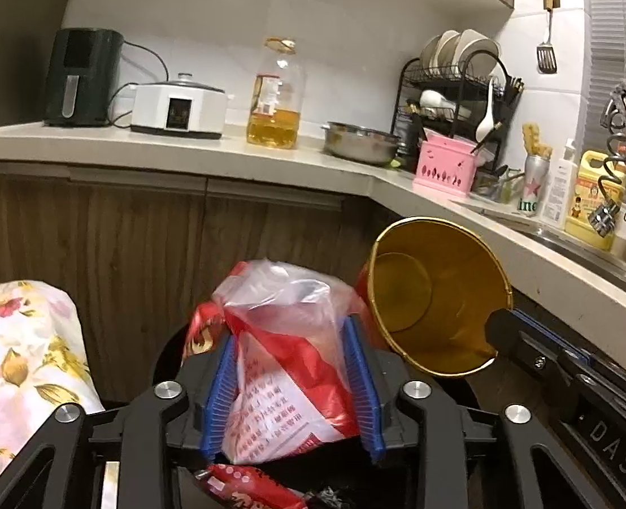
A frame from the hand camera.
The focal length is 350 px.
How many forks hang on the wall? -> Just one.
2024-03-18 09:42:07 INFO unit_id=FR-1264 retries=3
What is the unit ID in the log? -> FR-1264
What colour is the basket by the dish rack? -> The basket is pink.
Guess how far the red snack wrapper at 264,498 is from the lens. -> 290 mm
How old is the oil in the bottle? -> I can't tell the oil's age from the photo.
